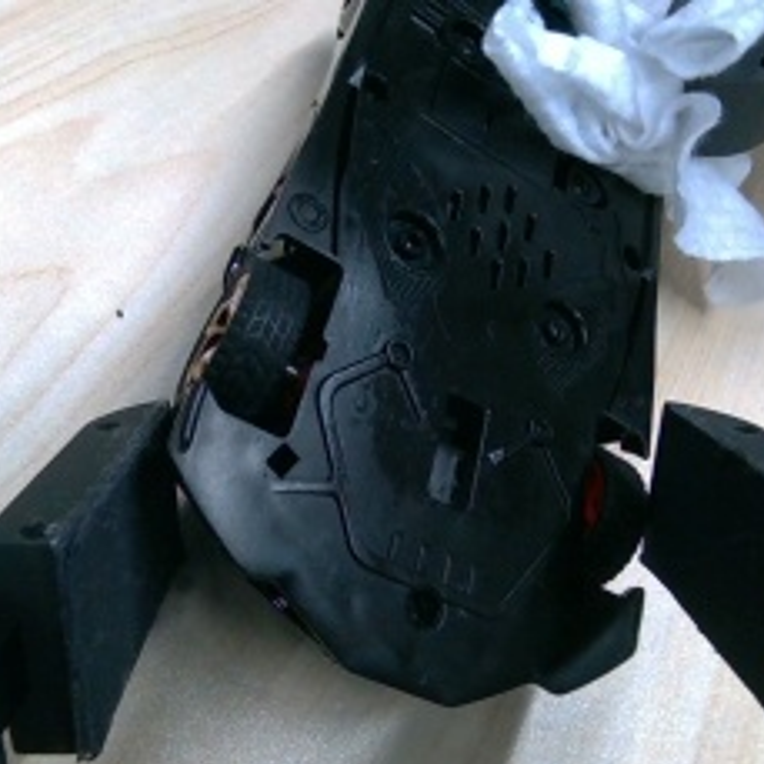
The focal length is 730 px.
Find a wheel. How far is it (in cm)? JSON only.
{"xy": [248, 375], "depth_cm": 8.0}
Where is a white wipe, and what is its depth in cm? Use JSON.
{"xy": [598, 81], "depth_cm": 11.2}
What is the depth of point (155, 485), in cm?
8.1
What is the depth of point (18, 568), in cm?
6.1
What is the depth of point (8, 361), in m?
0.113
